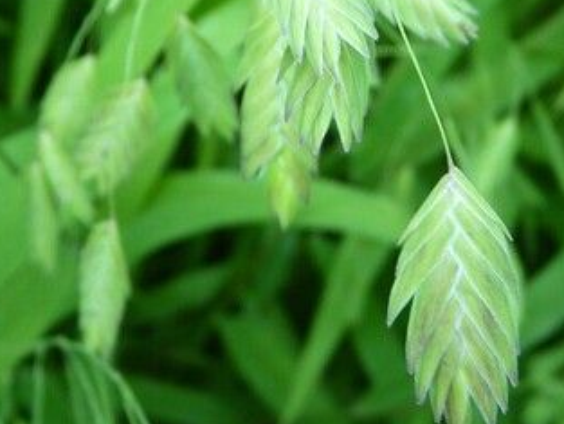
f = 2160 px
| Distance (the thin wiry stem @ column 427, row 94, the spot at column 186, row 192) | 14.1 centimeters |
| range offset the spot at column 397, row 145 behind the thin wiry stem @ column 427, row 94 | 18.1 centimeters |
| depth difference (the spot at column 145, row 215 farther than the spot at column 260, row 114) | 10.7 centimeters |
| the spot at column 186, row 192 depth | 34.0 centimeters |
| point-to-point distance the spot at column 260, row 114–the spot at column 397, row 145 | 15.5 centimeters |
